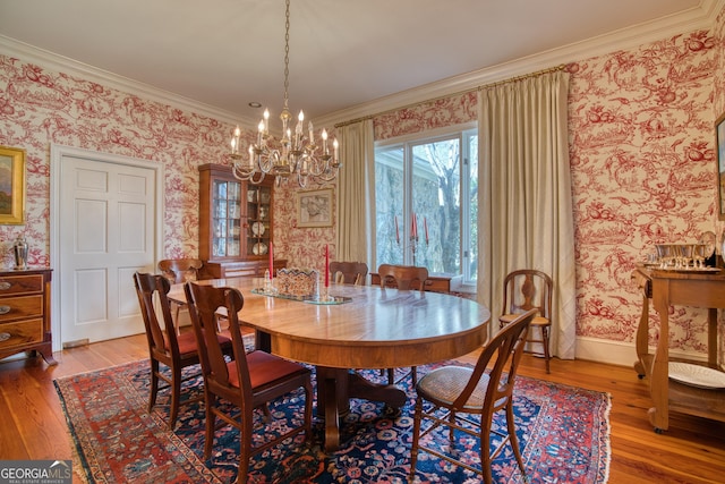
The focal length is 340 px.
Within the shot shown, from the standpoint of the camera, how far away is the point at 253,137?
499 centimetres

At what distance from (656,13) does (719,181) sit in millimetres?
1402

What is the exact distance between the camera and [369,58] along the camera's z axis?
3287 millimetres

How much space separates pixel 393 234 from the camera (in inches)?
174

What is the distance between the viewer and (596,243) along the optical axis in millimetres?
3086

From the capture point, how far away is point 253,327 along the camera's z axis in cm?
155

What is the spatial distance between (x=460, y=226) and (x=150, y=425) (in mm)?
3211

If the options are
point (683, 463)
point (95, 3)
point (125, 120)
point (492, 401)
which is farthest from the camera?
point (125, 120)

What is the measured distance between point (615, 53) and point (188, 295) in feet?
12.5

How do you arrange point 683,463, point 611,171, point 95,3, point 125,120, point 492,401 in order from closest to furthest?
1. point 492,401
2. point 683,463
3. point 95,3
4. point 611,171
5. point 125,120

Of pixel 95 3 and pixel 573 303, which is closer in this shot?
pixel 95 3

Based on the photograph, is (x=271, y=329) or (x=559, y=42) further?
(x=559, y=42)

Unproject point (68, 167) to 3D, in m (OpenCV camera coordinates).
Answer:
(-2.94, -0.75, 3.45)

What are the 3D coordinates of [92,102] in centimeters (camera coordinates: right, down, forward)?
(-279, -144, 355)

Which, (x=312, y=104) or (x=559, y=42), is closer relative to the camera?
(x=559, y=42)

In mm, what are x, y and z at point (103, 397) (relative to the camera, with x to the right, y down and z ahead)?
(-1785, 1070, 2375)

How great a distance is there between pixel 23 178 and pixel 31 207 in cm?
27

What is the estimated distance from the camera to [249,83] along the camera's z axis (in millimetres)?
3777

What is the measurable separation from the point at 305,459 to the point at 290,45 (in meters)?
3.15

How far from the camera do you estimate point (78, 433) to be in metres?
1.92

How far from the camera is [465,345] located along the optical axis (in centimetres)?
146

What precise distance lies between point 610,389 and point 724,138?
73.1 inches

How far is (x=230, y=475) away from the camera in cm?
159
